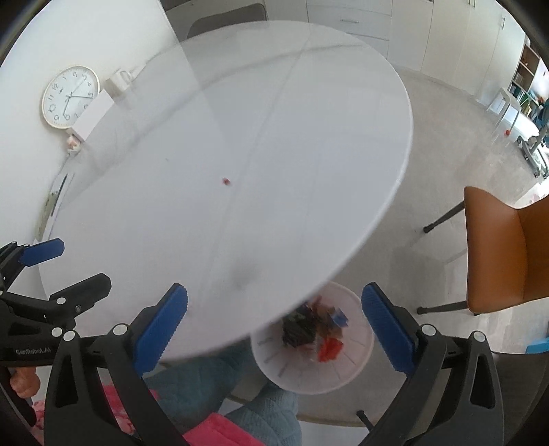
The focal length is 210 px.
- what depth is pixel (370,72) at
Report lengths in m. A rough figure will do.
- The depth is 0.33 m.
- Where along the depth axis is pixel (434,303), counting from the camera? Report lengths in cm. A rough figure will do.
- Somewhere near 77 cm.
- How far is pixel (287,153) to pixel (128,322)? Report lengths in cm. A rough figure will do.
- ~32 cm
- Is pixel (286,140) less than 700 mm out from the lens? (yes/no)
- yes
